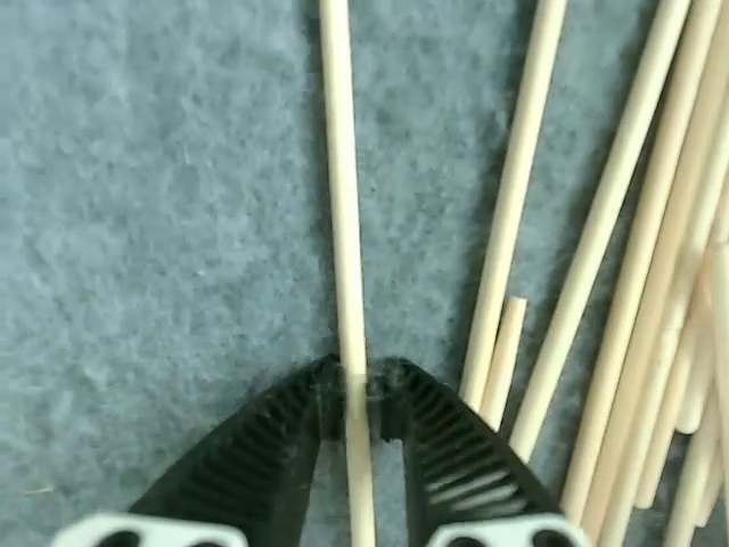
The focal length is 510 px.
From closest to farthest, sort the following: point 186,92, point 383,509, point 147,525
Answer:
point 147,525 < point 186,92 < point 383,509

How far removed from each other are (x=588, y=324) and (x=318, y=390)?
65 mm

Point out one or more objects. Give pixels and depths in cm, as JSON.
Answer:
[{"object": "pale wooden chopstick", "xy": [340, 171], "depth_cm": 10.6}]

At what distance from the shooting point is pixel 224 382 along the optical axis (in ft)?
0.374

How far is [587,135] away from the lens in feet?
0.370

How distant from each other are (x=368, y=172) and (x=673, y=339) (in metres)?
0.079

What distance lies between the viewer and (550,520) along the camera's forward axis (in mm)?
77

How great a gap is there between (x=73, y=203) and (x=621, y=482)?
0.454 ft

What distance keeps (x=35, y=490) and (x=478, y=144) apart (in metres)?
0.124

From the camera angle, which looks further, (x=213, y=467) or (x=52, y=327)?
(x=52, y=327)

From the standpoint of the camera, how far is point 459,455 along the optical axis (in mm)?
91

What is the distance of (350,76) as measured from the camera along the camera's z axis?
105 millimetres

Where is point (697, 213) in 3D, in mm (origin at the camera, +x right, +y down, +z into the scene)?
(71, -13, 115)

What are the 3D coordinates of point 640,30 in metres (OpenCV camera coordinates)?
(0.056, -0.052, 0.110)

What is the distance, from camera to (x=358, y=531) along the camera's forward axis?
0.393 feet

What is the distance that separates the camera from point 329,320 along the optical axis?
114 mm

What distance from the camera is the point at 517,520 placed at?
78mm

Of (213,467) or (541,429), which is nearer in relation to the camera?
(213,467)
